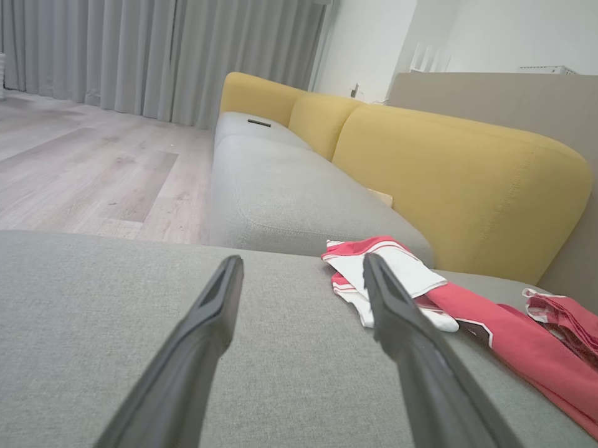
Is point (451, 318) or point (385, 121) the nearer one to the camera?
point (451, 318)

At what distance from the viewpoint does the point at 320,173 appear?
3.657ft

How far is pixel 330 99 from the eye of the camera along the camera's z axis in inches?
78.26

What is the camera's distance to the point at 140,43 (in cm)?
306.3

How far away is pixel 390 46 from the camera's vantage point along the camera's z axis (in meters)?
1.929

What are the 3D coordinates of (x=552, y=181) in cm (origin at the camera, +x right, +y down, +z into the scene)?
(60.6, -10.3, 71.1)

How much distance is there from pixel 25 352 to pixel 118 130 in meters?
2.717

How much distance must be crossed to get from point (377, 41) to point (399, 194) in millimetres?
1554

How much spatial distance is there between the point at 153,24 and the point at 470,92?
10.274ft

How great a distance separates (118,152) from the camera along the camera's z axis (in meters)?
1.957

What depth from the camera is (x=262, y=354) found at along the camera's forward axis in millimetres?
268

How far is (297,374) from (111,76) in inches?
150.04

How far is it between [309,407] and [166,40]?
3754mm

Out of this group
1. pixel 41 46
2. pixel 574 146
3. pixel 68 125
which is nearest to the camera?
pixel 574 146

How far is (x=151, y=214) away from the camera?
50.34 inches

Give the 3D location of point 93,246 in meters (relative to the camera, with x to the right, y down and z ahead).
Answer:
(-0.258, 0.029, 0.378)

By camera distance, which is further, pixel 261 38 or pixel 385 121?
pixel 261 38

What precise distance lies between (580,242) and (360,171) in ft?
2.729

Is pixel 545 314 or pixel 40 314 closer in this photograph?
pixel 40 314

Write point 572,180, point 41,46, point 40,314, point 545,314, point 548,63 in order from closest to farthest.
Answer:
point 40,314, point 545,314, point 572,180, point 548,63, point 41,46

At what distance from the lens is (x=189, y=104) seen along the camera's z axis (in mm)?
3401

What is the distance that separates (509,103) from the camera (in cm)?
107.8

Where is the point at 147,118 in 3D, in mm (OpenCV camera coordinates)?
(-1607, -1123, 3265)
